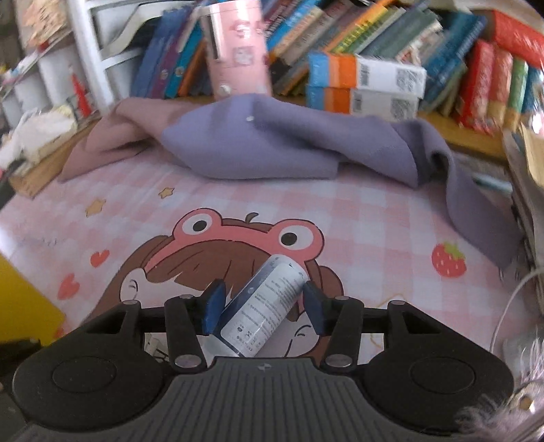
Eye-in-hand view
Give me the depth of the point at (322, 181). (in centimetres) A rough figure will do.
27cm.

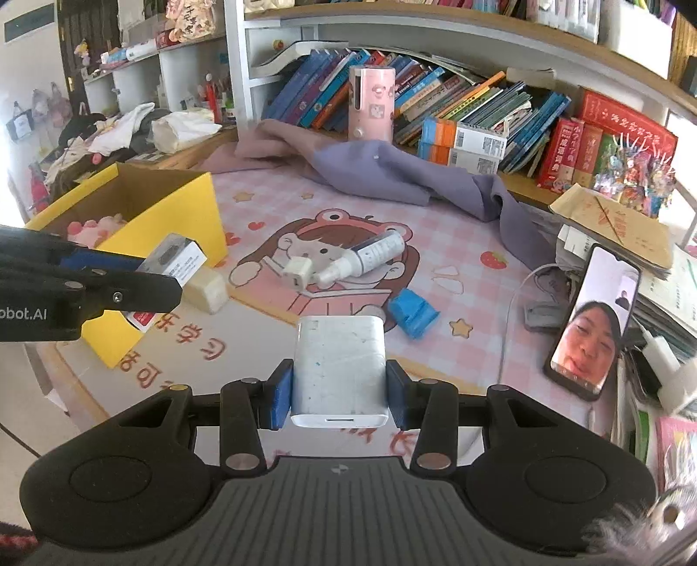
Give me the depth of the point at (569, 73). (in centimetres) A rough figure will do.
41cm.

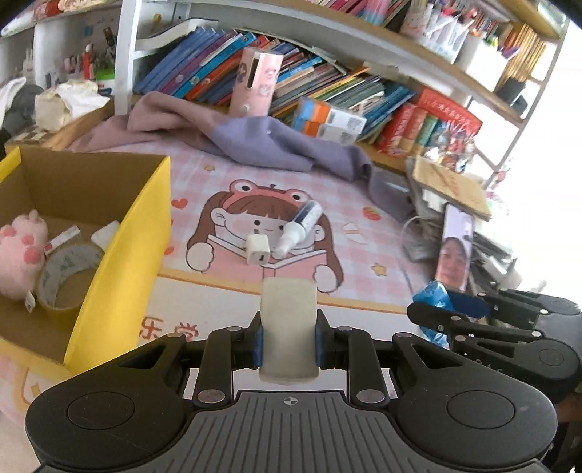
Give me the depth of the point at (217, 260). (in centimetres) A rough figure will do.
32cm.

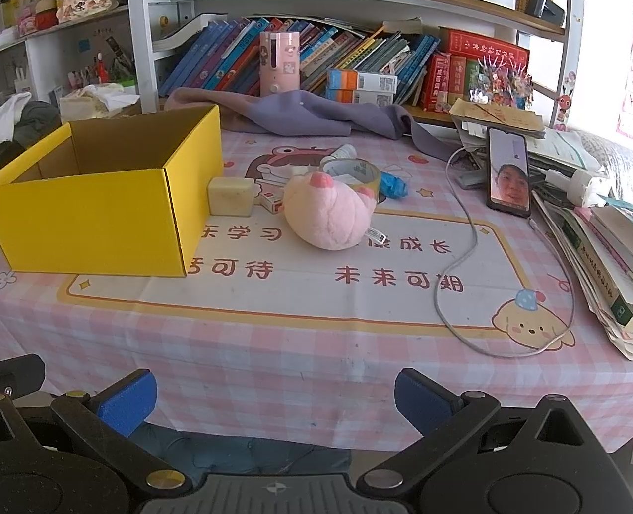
Give me the depth of the point at (398, 148). (in centimetres) A rough figure will do.
67cm.

